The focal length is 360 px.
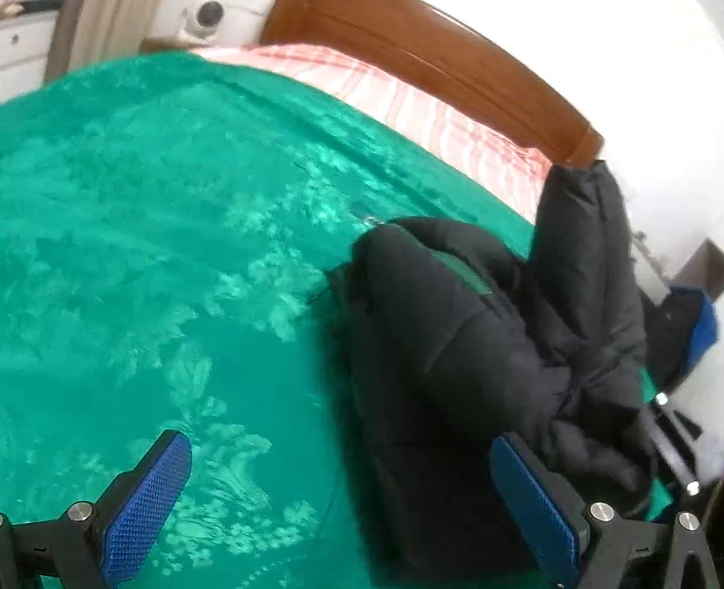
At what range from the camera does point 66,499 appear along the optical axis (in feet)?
0.364

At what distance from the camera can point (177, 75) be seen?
0.607m

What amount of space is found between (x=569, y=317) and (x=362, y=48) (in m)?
1.767

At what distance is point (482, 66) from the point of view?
58.56 inches

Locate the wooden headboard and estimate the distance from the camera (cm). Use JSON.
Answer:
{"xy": [430, 45], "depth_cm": 145.5}

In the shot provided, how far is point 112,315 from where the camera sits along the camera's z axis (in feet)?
0.665

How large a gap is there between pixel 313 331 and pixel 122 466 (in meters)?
0.179

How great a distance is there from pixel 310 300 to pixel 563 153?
1.975 metres

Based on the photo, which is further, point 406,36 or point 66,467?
point 406,36

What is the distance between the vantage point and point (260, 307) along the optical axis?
0.278 meters

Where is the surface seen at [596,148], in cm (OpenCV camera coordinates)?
(135.4, -87.9, 163.9)

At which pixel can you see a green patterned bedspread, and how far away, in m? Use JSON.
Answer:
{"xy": [80, 237], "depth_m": 0.229}

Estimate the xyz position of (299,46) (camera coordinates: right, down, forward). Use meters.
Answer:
(-0.279, -1.230, 1.448)

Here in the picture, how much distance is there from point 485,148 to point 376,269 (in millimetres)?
1465

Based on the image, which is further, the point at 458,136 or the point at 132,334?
the point at 458,136

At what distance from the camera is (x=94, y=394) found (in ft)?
0.524

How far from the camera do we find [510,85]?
1522 millimetres

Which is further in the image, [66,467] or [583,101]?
[583,101]

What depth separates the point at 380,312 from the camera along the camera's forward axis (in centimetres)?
25.8
